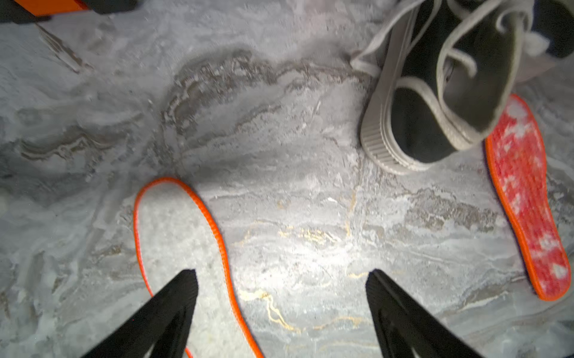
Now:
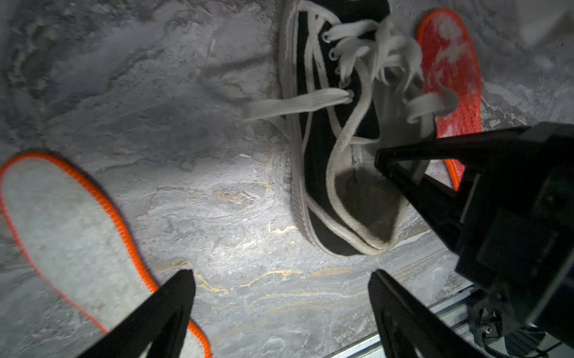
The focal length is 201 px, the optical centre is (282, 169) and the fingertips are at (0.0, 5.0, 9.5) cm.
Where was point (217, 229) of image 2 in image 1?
[299, 265]
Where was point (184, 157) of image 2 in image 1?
[282, 196]
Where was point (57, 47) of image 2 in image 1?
[204, 97]
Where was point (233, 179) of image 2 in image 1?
[320, 220]
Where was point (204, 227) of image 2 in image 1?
[289, 262]
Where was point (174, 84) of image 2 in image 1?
[284, 133]
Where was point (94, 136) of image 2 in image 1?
[215, 169]
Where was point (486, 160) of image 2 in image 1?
out of view
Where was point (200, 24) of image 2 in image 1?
[311, 89]
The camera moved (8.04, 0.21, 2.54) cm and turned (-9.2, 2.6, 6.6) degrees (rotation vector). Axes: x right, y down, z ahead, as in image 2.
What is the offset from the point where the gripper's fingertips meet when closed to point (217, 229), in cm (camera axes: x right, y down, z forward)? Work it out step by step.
Same point in image 1: (299, 265)
Lens distortion: small
Corrected for the turn = (299, 265) rotated by (9.2, -2.6, -6.6) degrees = (298, 226)
Disparity in x = 298 - 217 = 81 px
Pixels from centre = 298 - 282 = 16 px
Depth = (focal length * move right - pixels from centre * move ahead) / disparity = (201 * 8.04 - 16 * 2.54) / 81 = (1616.04 - 40.64) / 81 = 1575.4 / 81 = 19.4 cm
Right of the camera ~ -6.3 cm
Down from the camera ~ 5.5 cm
Offset = (right, down, depth) - fingertips = (-6.3, 5.5, 19.4) - (0.0, 5.0, 9.5) = (-6.3, 0.5, 9.9) cm
Would the fingertips close on that exact spot? no
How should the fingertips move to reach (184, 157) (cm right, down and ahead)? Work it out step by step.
Same point in image 1: (282, 196)
Lens distortion: small
Corrected for the turn = (282, 196) rotated by (9.2, -2.6, -6.6) degrees = (274, 164)
Disparity in x = 274 - 184 = 90 px
Pixels from centre = 274 - 282 = -8 px
Depth = (focal length * move right - pixels from centre * move ahead) / disparity = (201 * 8.04 - (-8) * 2.54) / 90 = (1616.04 - (-20.32)) / 90 = 1636.36 / 90 = 18.2 cm
Right of the camera = (x - centre x) * depth / focal length = (184 - 282) * 18.2 / 201 = -8.9 cm
Down from the camera = (y - centre y) * depth / focal length = (157 - 169) * 18.2 / 201 = -1.1 cm
Offset = (right, down, depth) - fingertips = (-8.9, -1.1, 18.2) - (0.0, 5.0, 9.5) = (-8.9, -6.1, 8.7) cm
Would the fingertips close on that exact spot? no
